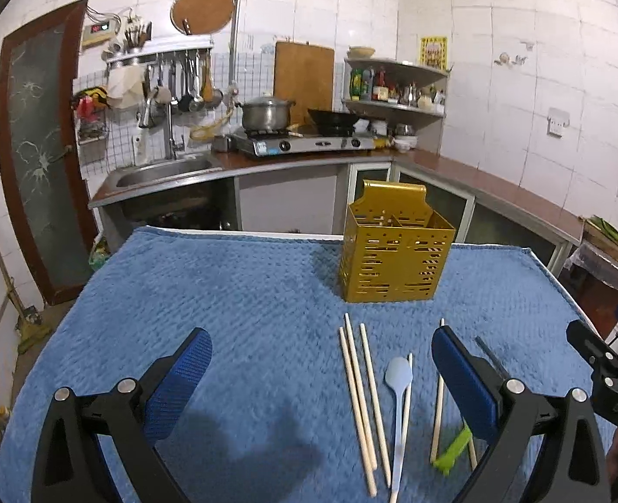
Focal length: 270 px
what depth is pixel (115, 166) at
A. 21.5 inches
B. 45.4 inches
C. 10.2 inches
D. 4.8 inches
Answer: B
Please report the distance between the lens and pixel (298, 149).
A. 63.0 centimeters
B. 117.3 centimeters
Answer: B
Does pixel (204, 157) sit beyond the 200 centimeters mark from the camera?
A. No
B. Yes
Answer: A
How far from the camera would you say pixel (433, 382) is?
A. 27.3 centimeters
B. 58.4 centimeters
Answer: A
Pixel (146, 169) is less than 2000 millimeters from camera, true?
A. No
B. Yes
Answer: B
